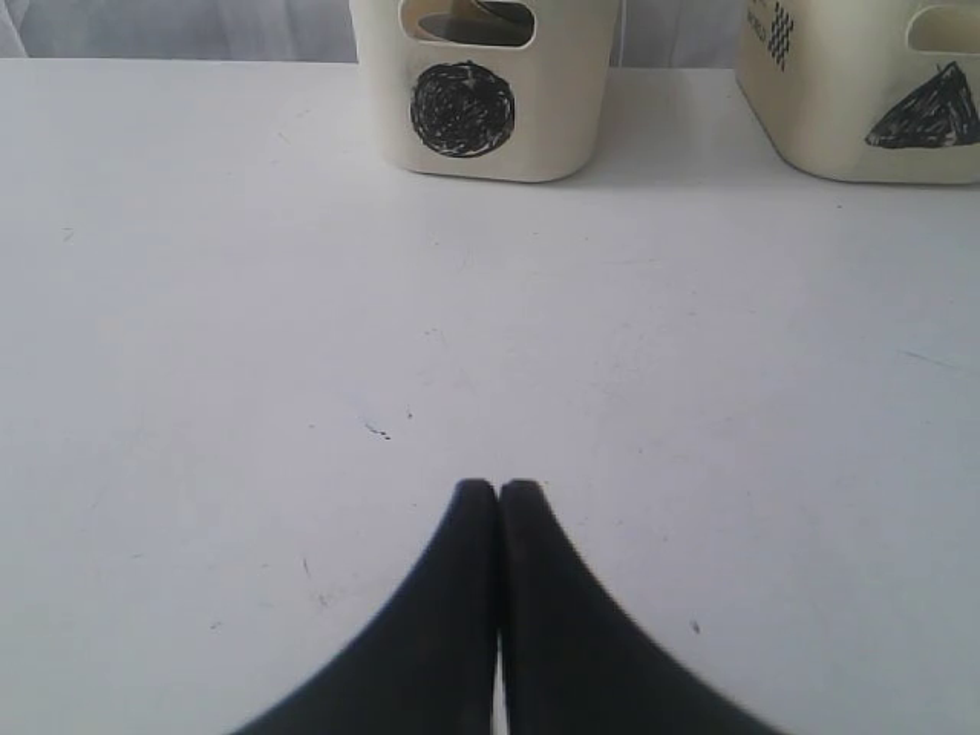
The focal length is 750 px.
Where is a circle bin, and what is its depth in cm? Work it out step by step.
Location: (484, 91)
Edge pixels: (369, 91), (604, 91)
Size in pixels = 604 - 369 = 235 px
Physical size ≈ 14.8 cm
Distance from the camera = focal length * physical size / size in pixels = 750 * 14.8 / 235 = 47.2 cm
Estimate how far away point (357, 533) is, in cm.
28.6
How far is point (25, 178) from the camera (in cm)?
50.5
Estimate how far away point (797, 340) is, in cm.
38.5
